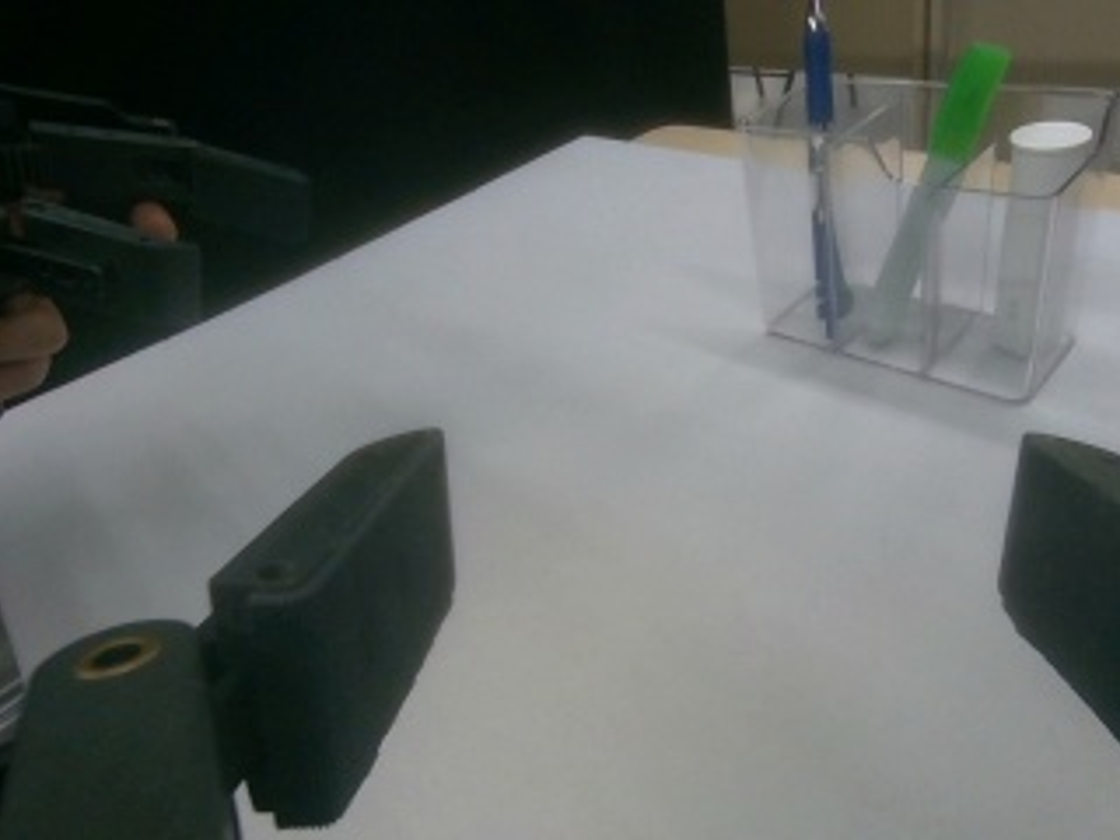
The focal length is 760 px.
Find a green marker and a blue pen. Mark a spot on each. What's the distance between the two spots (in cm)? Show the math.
Green marker: pixel (981, 71), depth ≈ 27.0 cm
Blue pen: pixel (834, 299), depth ≈ 32.8 cm
Offset in the image plane ≈ 8.2 cm
Depth offset = 32.8 − 27.0 = 5.8 cm
Total distance = √(offset in the image plane² + depth offset²) = √(8.2² + 5.8²) = 10.0 cm
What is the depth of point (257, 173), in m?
0.269
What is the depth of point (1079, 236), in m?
0.273
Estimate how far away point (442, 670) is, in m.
0.247
